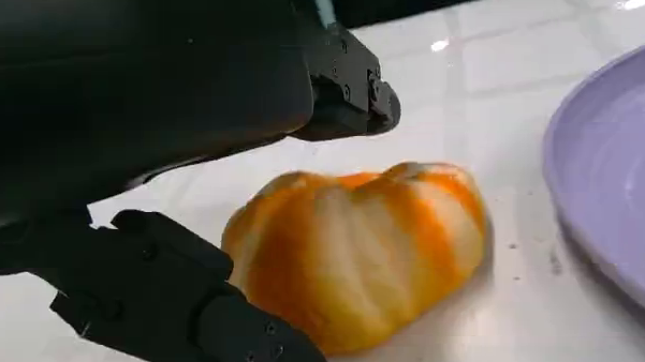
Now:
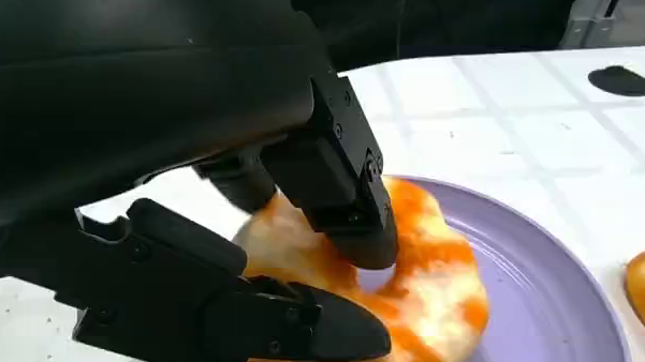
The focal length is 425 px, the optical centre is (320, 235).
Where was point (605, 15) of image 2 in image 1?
out of view
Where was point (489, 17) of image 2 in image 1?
out of view
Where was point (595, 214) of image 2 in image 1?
out of view
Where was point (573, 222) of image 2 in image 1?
out of view
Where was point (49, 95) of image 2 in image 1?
on the gripper
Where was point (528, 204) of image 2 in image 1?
out of view
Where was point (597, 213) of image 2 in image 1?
out of view
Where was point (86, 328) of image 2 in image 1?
on the gripper
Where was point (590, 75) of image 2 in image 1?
out of view
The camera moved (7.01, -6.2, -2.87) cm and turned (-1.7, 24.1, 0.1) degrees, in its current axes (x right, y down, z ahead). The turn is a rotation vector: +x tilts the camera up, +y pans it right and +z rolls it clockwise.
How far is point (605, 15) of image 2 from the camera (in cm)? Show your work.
In image 1: out of view, so can't triangulate
Estimated depth ≈ 62.6 cm
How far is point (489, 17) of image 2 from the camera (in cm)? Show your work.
In image 1: out of view, so can't triangulate
Estimated depth ≈ 61.5 cm
